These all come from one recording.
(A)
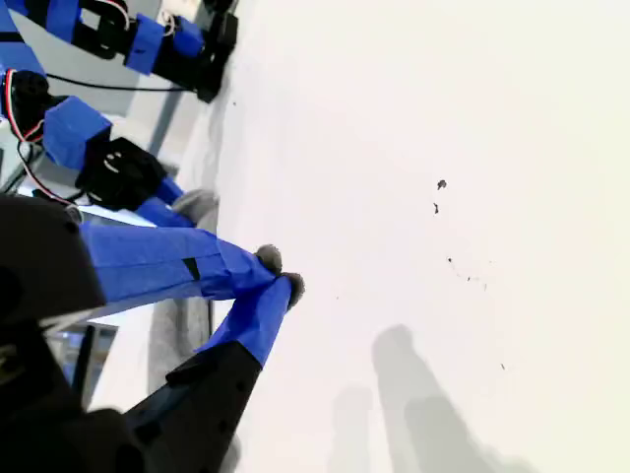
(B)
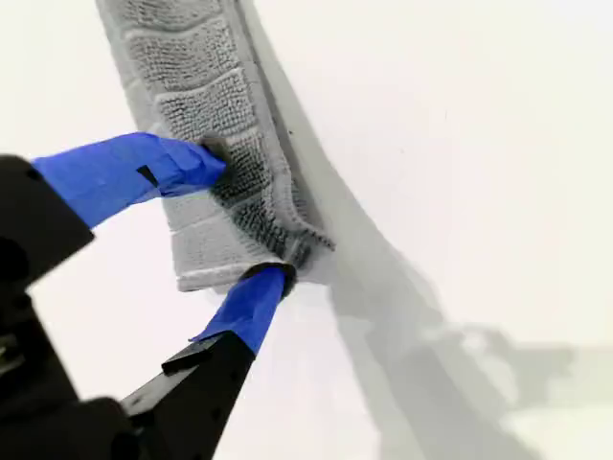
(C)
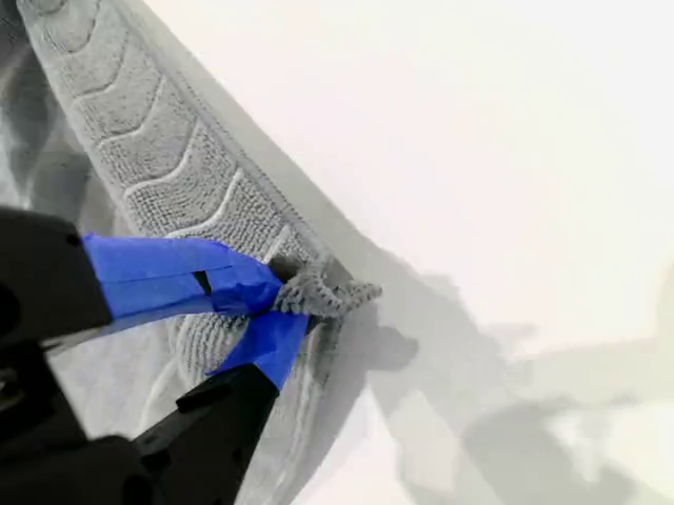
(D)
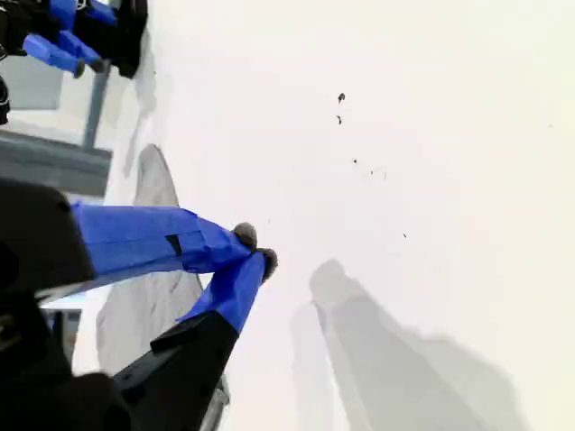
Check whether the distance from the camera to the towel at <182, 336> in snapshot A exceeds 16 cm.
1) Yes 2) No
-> 1
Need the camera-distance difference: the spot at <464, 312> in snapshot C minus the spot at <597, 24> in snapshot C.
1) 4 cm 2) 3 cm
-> 1
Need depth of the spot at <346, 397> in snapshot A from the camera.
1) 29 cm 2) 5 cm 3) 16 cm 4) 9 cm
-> 3
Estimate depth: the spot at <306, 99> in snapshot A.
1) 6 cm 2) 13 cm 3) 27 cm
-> 3
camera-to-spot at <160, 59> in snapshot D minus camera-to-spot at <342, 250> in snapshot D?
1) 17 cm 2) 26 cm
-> 2
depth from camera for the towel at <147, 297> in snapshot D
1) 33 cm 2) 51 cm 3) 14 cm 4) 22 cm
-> 1
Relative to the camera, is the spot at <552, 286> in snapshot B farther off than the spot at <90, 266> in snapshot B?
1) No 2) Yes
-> 1
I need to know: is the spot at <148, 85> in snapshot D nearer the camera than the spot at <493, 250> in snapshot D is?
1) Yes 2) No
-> 2
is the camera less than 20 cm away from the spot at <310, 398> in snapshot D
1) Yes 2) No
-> 1
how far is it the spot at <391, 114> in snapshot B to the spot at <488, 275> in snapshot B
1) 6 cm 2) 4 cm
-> 1
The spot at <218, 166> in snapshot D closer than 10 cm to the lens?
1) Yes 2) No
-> 2
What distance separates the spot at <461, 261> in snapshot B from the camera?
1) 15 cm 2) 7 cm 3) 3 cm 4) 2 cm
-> 1
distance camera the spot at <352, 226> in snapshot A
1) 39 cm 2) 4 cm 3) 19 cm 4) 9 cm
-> 3
